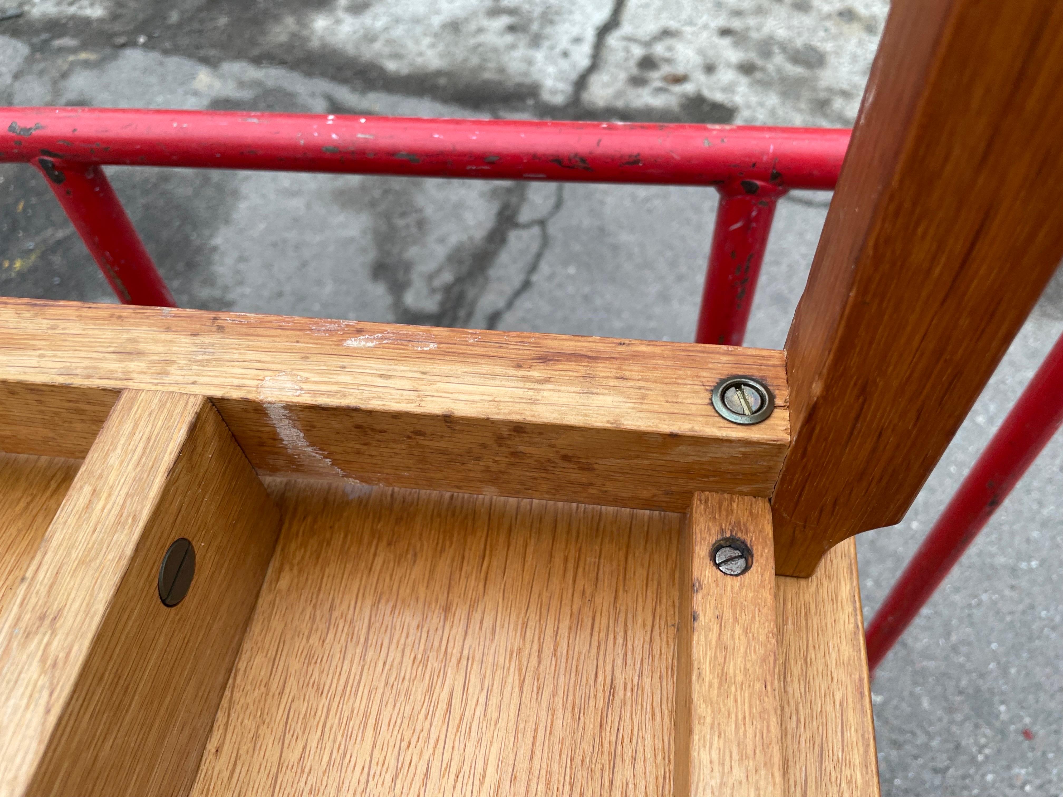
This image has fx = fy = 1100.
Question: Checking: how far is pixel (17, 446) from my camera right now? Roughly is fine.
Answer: Around 0.31 m.

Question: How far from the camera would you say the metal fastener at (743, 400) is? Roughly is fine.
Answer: The metal fastener at (743, 400) sits about 0.27 m away.

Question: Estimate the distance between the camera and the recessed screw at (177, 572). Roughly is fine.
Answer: 0.27 m or so.

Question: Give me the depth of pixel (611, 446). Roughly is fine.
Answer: About 0.27 m from the camera.

